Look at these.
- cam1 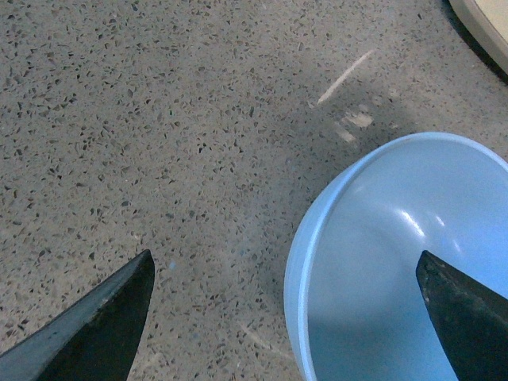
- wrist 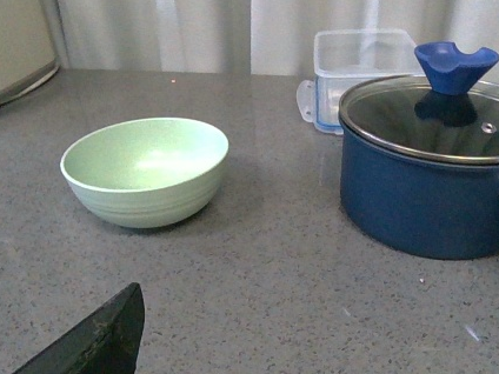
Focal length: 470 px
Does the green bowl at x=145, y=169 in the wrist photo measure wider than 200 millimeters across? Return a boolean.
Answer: False
